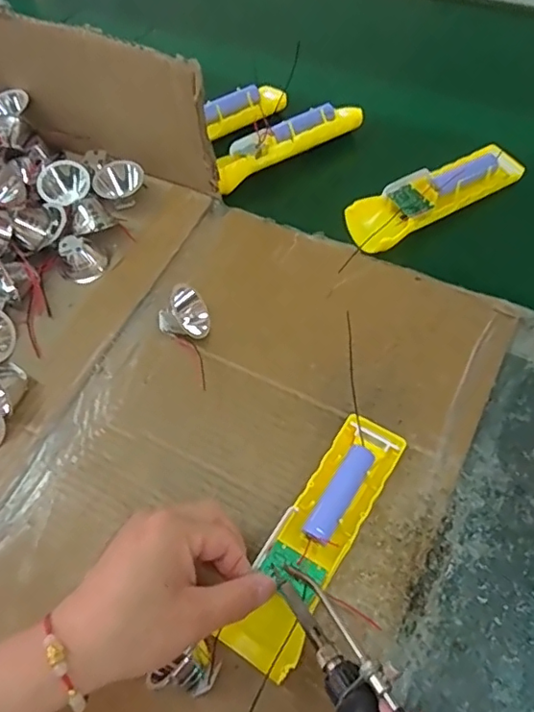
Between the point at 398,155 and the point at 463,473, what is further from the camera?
the point at 398,155

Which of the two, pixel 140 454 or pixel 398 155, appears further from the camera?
pixel 398 155

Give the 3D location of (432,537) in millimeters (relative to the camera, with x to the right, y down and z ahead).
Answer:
(104, 114, 341)

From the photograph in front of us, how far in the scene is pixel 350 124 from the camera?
1.624 ft

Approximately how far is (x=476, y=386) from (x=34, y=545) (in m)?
0.318

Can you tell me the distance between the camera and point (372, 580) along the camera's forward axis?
33.4cm

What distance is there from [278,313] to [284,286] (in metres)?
0.025

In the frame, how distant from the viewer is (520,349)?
38.9 centimetres

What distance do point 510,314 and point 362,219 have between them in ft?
0.461

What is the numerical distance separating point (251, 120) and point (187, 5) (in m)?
0.403

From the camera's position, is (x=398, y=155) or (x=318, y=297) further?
(x=398, y=155)

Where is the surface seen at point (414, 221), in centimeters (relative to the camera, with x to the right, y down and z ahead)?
(11.9, -10.9, 44.1)

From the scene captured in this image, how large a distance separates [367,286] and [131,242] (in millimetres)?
201

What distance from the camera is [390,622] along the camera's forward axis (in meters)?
0.322

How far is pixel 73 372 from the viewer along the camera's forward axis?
0.413 meters

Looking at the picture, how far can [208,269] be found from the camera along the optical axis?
0.447 metres

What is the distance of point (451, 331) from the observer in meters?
0.398

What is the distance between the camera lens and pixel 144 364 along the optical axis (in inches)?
16.40

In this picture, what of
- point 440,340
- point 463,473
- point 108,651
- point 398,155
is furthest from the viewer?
point 398,155

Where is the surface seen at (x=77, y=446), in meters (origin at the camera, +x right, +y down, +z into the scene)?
(-0.135, 0.064, 0.388)

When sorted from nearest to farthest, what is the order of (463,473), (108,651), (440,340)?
(108,651)
(463,473)
(440,340)

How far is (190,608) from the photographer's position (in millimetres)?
266

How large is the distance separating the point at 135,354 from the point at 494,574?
28.9 cm
